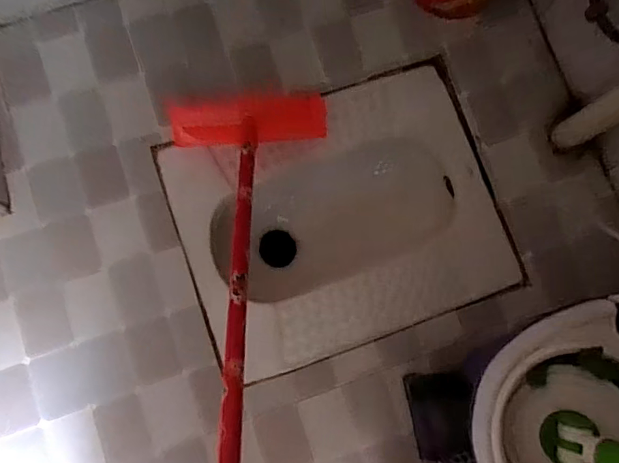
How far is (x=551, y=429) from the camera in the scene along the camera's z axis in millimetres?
540

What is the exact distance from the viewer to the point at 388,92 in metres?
0.823

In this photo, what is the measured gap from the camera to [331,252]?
0.900 m

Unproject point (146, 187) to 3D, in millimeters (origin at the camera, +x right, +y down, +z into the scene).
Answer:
(-268, -72, 781)

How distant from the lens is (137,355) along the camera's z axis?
747mm

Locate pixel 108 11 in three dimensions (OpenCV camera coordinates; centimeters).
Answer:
(-33.4, -36.7, 78.9)

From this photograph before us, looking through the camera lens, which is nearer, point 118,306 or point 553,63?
point 118,306

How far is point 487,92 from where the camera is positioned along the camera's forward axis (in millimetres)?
836

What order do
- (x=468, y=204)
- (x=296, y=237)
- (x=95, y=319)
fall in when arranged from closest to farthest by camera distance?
(x=95, y=319) < (x=468, y=204) < (x=296, y=237)

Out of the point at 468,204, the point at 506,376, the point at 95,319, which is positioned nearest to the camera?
the point at 506,376

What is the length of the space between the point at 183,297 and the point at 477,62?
642mm

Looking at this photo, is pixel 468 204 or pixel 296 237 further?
pixel 296 237

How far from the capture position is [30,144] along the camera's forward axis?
76.8 cm

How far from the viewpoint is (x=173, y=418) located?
0.731 m

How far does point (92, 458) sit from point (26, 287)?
0.283 meters

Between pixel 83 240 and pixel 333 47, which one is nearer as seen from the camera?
pixel 83 240

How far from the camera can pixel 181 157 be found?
2.573 feet

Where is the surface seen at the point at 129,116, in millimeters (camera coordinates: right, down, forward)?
(-299, -190, 785)

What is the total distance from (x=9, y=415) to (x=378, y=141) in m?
0.726

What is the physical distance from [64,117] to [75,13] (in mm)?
172

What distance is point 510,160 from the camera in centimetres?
83.3

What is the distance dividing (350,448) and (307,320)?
210mm

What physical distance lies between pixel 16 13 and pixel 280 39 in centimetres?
42.2
